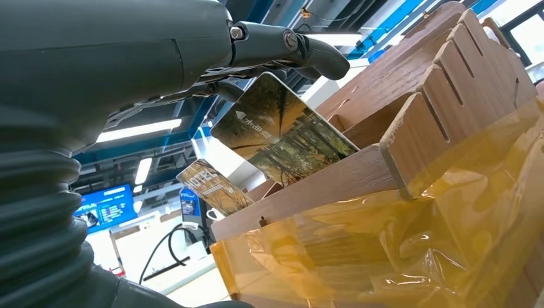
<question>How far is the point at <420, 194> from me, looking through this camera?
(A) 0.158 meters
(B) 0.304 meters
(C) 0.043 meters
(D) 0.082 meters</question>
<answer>D</answer>
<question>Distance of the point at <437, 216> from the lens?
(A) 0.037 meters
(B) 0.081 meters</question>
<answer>B</answer>
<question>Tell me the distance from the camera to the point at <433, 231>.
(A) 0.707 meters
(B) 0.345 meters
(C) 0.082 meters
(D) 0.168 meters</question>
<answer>C</answer>
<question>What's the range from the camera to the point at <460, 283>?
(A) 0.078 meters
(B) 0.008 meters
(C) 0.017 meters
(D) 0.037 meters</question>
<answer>A</answer>
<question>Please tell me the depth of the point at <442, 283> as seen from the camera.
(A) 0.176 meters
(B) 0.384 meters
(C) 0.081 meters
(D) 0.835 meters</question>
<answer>C</answer>
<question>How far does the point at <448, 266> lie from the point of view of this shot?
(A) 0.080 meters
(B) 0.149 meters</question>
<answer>A</answer>
